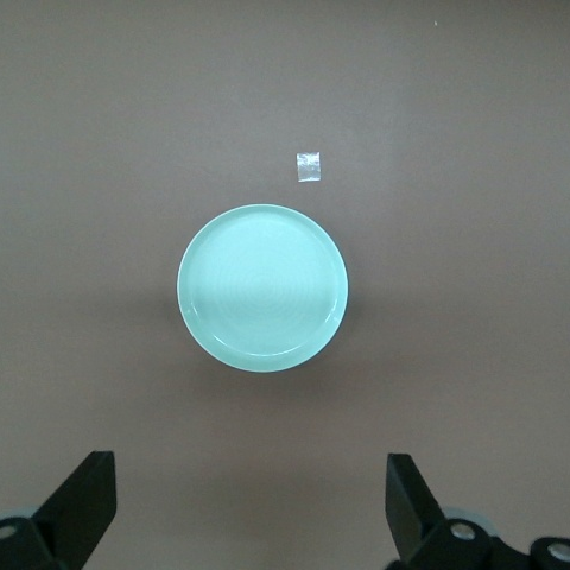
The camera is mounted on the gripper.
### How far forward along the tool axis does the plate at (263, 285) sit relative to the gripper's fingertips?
It's 35.0 centimeters.

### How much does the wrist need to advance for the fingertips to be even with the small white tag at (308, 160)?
34.5 centimeters in the pointing direction.

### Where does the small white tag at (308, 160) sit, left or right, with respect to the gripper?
Should be right.

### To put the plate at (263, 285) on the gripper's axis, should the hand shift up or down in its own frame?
For pointing at the plate at (263, 285), the required vertical shift in the gripper's own frame is up.

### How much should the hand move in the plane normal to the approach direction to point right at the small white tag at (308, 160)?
It's 3.8 centimeters to the right and 17.1 centimeters up.

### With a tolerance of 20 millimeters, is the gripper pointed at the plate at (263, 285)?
Nope

